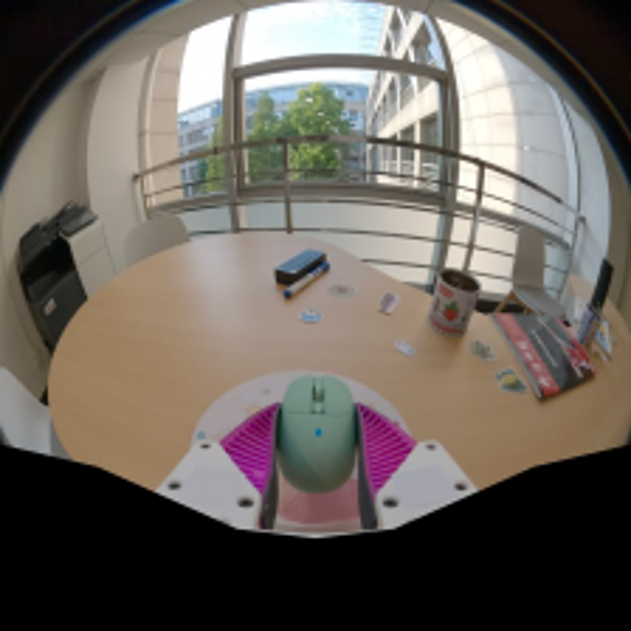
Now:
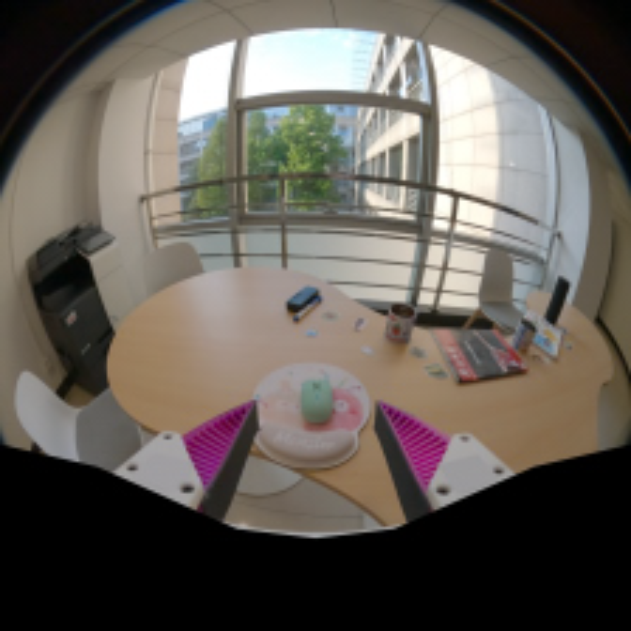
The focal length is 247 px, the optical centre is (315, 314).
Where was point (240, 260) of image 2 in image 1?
[239, 233]
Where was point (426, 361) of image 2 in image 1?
[496, 366]
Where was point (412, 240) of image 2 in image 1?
[435, 212]
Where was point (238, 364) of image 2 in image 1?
[184, 370]
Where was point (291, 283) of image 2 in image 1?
[288, 248]
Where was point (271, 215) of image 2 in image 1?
[274, 185]
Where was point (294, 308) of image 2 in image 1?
[286, 279]
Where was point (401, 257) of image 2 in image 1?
[422, 231]
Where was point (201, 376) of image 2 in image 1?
[132, 386]
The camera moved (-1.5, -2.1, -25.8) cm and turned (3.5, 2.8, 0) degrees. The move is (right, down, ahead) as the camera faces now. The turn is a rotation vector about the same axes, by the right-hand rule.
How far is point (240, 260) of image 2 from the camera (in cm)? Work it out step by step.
Same point in image 1: (239, 233)
Lens distortion: small
Corrected for the turn = (239, 233) rotated by (-3.5, -2.8, 0) degrees = (227, 248)
Parallax in x = 227 - 240 = -13 px
Pixels from centre = 227 - 315 = -88 px
Depth = (focal length × move right - pixels from centre × move ahead) / parallax = (247 × (-1.5) - (-88) × (-25.8)) / (-13) = (-370.5 - 2270.4) / (-13) = -2640.9 / (-13) = 203.1 cm
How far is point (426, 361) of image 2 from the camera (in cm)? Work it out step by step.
Same point in image 1: (496, 366)
Lens distortion: too large to triangulate
Estimated depth ≈ 55.3 cm
